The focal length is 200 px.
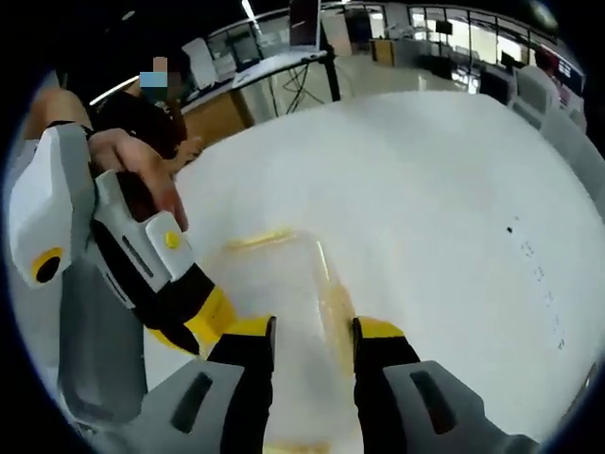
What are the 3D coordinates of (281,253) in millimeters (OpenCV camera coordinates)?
(-35, 29, 239)

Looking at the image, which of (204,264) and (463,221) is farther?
(204,264)

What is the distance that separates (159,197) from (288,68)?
49.9 centimetres

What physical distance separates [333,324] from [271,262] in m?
0.104

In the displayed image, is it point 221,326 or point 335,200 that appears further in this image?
point 335,200

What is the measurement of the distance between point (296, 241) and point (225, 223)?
0.126 m

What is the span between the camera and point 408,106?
0.397 meters

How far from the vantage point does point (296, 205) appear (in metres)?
0.277

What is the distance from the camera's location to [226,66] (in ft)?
10.909

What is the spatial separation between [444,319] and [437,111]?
19.16 inches

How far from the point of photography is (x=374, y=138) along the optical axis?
0.333 metres

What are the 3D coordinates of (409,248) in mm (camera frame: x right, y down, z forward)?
(112, 21, 205)

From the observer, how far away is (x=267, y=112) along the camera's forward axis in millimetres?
1893

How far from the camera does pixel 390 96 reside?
0.446 metres

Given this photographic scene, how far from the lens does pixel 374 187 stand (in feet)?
0.869

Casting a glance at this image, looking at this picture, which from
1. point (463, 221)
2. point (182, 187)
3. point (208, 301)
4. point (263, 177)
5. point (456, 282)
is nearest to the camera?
point (208, 301)

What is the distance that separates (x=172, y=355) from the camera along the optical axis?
0.608ft

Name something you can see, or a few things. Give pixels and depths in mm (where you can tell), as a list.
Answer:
- table [454,189]: 232 mm
- monitor [304,14]
- container [284,279]: 220 mm
